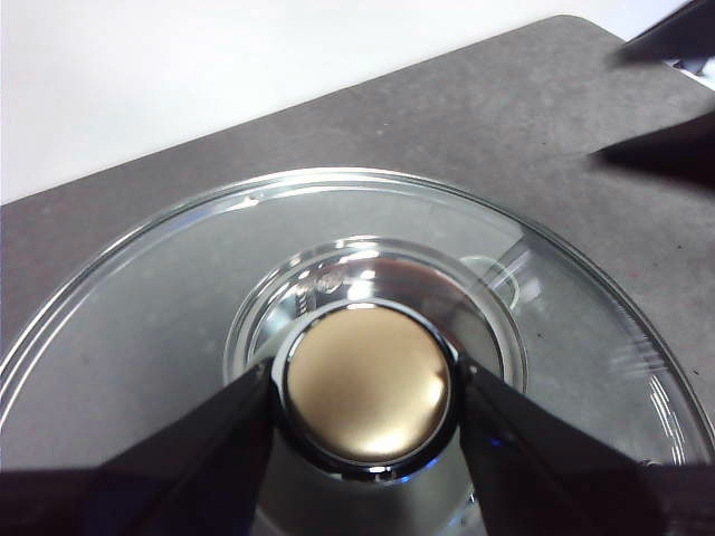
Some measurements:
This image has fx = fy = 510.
The camera is separated from the spot at pixel (x=604, y=19) by one hundred ten centimetres.
The spot at pixel (x=206, y=218) is more remote from the camera than the spot at pixel (x=591, y=465) by twelve centimetres.
The image puts the spot at pixel (x=289, y=117) at a depth of eighty-four centimetres.
The spot at pixel (x=53, y=220) is at a depth of sixty-seven centimetres.
Looking through the camera, the spot at pixel (x=539, y=67) is about ninety-seven centimetres away.
The estimated depth of the spot at pixel (x=621, y=408) from the camera is forty-nine centimetres.
